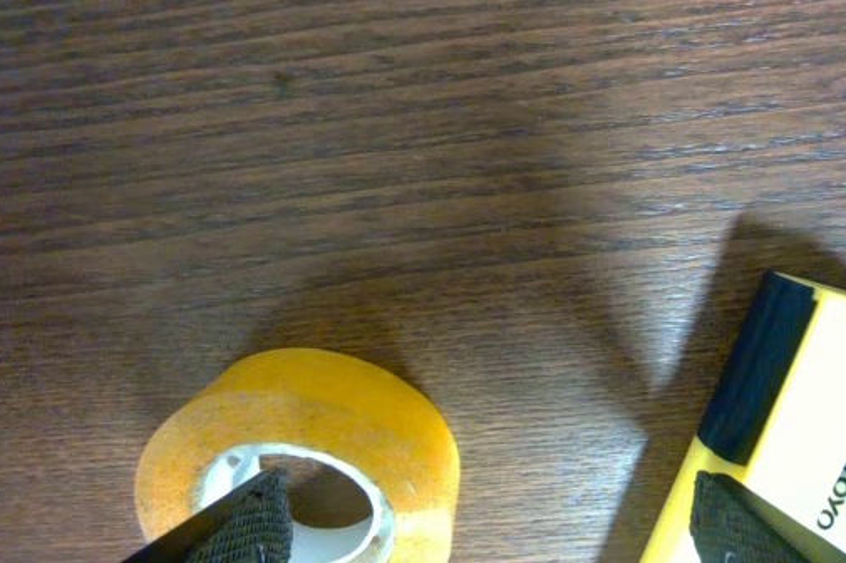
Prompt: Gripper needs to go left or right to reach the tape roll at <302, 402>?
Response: left

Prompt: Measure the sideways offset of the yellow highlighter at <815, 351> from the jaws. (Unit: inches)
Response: right: 2.0

